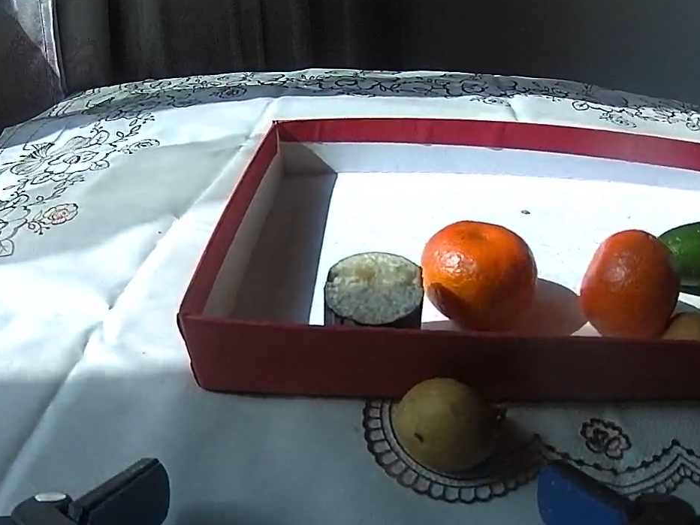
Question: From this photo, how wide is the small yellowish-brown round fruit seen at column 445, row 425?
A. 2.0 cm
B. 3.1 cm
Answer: B

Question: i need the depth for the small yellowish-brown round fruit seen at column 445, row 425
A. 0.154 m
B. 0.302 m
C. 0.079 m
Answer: A

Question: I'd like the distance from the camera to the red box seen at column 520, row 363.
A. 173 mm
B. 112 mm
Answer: A

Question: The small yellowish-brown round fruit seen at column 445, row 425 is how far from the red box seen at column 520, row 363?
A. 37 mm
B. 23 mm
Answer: A

